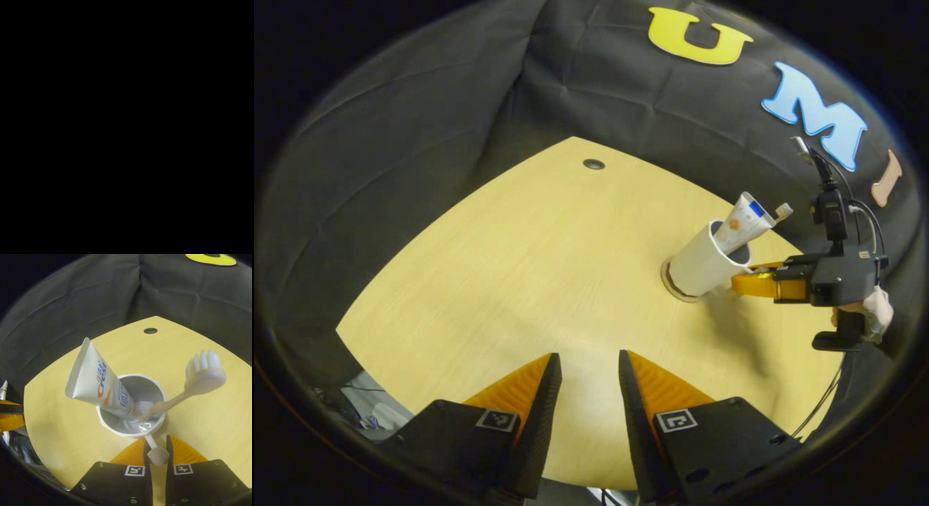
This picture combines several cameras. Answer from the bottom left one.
Range to the surface at (182, 355)? -> 356 millimeters
Range to the surface at (143, 338)? -> 470 millimeters
Range to the surface at (146, 363)? -> 369 millimeters
Range to the surface at (86, 439)? -> 257 millimeters
Range to the surface at (246, 361)? -> 271 millimeters
Range to the surface at (117, 329)? -> 582 millimeters
